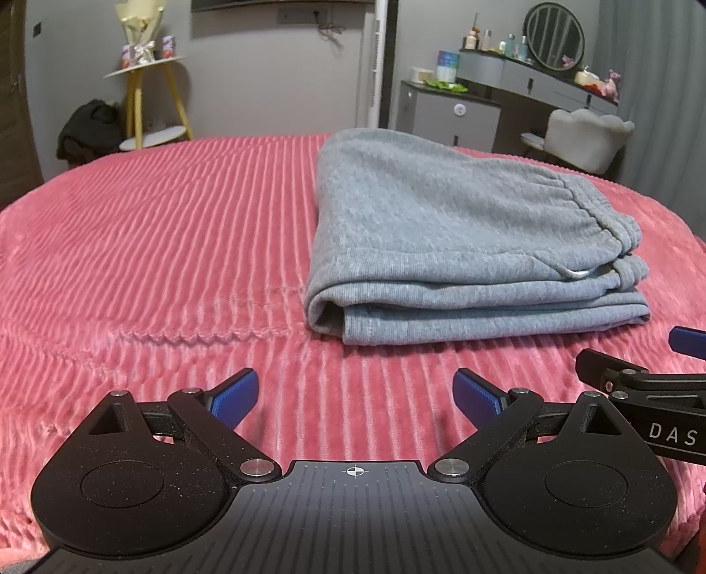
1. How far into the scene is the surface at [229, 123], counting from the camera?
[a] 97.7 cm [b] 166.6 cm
b
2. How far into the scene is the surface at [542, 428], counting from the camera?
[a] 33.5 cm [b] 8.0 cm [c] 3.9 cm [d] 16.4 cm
b
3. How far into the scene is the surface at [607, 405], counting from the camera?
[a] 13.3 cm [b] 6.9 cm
b
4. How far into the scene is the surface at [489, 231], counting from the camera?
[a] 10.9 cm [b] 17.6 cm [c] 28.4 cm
c
